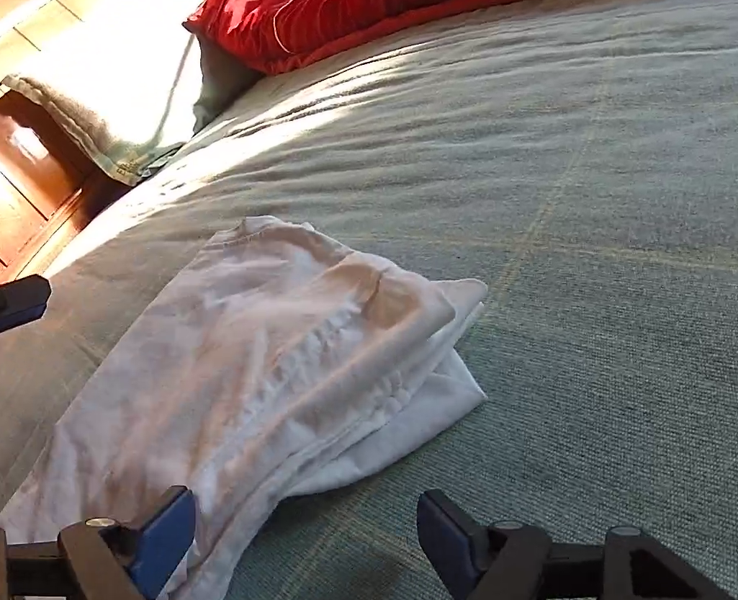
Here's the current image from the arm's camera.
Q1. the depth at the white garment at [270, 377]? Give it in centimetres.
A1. 23.1 centimetres

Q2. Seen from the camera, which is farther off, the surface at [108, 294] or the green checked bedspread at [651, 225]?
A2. The surface at [108, 294]

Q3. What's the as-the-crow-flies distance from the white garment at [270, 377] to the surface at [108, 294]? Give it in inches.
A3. 14.4 inches

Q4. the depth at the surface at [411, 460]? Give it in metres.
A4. 0.197 metres

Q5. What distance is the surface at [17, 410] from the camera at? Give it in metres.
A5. 0.447 metres

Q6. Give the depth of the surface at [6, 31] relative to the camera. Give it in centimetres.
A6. 85.1 centimetres

